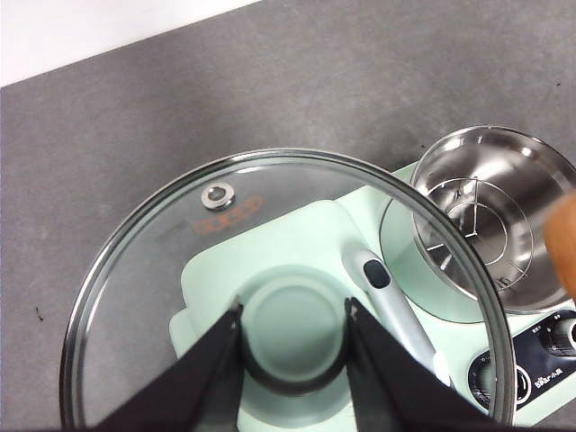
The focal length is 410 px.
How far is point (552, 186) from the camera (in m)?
0.360
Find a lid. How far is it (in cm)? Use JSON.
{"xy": [274, 231], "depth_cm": 36.2}
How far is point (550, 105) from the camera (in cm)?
54.0
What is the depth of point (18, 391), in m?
0.382
